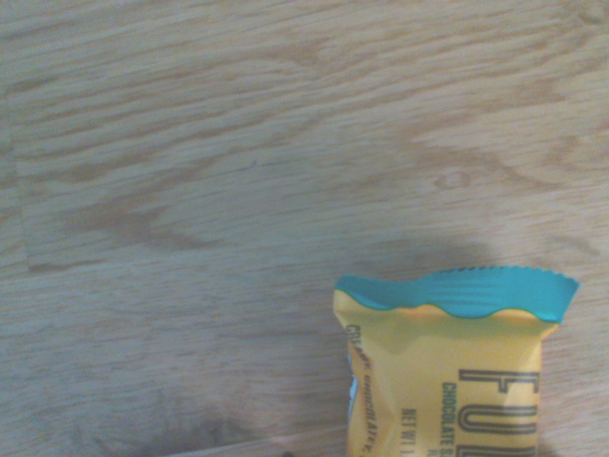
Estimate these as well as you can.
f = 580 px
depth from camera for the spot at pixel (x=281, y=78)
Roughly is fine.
About 18 centimetres.
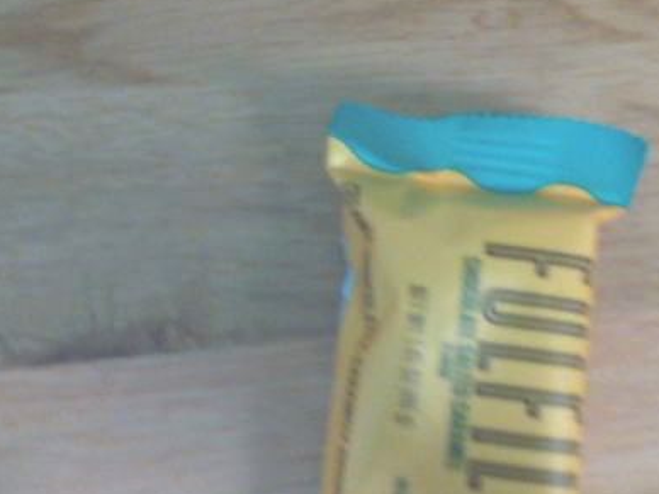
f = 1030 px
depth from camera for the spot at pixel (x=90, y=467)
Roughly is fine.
About 21 centimetres.
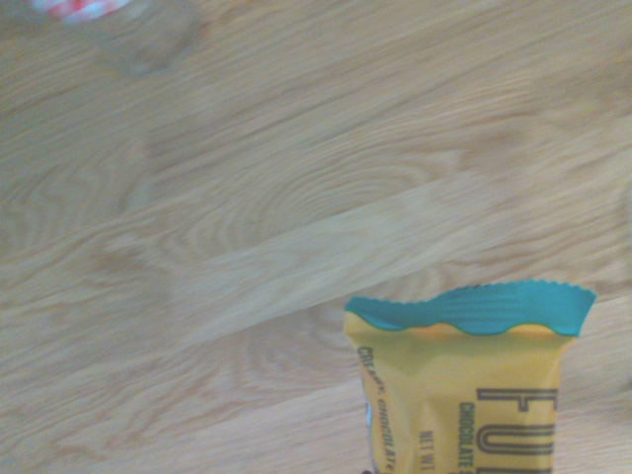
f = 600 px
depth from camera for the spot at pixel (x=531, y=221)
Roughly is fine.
About 33 centimetres.
